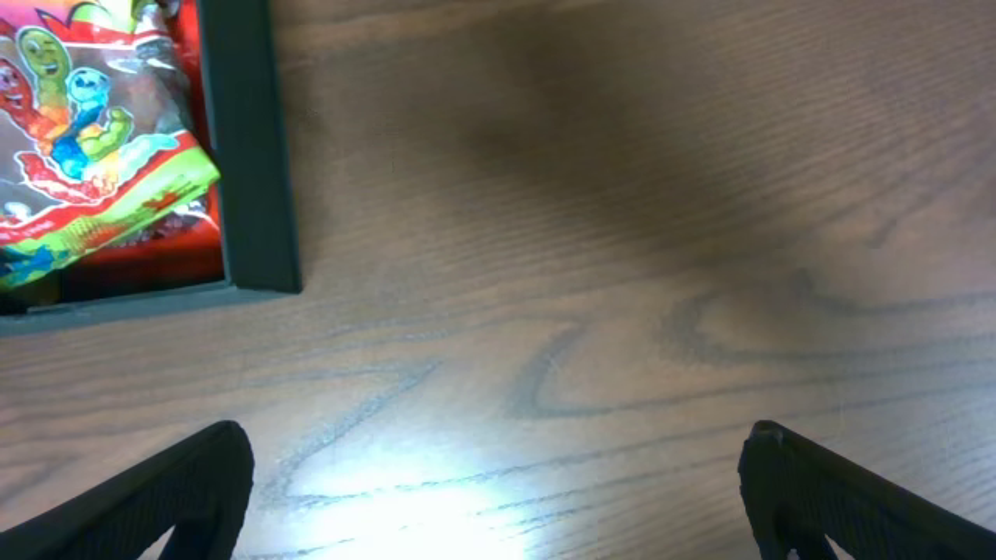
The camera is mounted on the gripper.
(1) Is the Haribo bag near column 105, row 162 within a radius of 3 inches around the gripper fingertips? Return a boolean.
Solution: False
